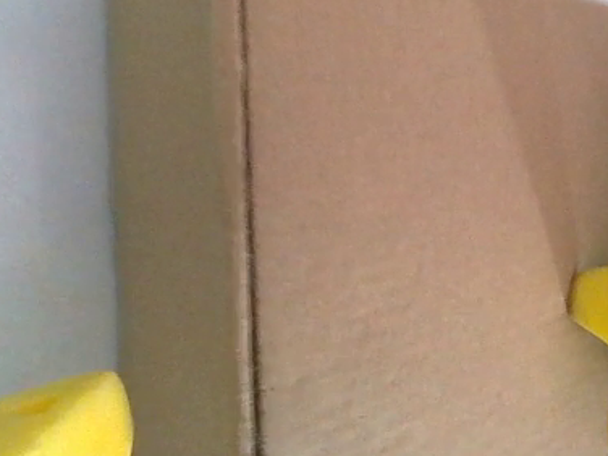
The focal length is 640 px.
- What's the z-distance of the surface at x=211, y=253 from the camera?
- I'd estimate 11.7 centimetres.
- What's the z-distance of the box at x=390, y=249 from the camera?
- I'd estimate 13.6 centimetres.
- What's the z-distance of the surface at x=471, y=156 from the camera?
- I'd estimate 15.3 centimetres.
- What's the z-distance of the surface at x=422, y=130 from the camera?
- I'd estimate 14.1 centimetres.
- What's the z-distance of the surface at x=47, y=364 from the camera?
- I'd estimate 14.4 centimetres.
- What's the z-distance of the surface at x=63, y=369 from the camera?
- I'd estimate 14.6 centimetres.
